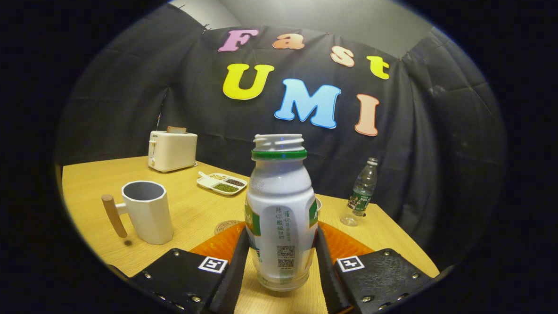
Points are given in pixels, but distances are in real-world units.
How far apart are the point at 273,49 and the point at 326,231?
1.169 m

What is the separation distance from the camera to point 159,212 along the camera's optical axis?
0.154 meters

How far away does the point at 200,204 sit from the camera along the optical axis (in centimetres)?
34.2

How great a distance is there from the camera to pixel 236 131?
86.1 cm

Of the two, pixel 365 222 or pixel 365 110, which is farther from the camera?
pixel 365 110

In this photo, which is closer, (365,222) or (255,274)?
(255,274)

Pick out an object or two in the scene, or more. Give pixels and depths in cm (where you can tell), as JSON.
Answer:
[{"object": "white juice bottle", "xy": [280, 212], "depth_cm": 9.3}, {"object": "round coaster", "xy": [225, 225]}, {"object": "clear water bottle", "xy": [361, 193]}, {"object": "white toaster", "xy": [172, 150], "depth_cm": 50.9}, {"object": "wooden table", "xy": [195, 212], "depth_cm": 29.3}, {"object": "white cup", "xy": [147, 213]}]

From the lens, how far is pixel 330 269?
0.061m

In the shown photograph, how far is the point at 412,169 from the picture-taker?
618mm

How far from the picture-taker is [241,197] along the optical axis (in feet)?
1.491

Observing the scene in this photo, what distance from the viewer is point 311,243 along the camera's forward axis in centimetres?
10.6

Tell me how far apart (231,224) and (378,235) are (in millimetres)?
372

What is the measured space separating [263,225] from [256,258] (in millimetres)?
51

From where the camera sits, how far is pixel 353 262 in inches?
2.31

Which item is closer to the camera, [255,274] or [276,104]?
[255,274]

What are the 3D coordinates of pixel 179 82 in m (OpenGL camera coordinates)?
(-0.778, 0.676, -0.885)

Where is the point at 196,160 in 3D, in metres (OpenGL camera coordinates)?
(-0.531, -0.022, -0.900)

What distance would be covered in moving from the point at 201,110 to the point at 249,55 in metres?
0.542
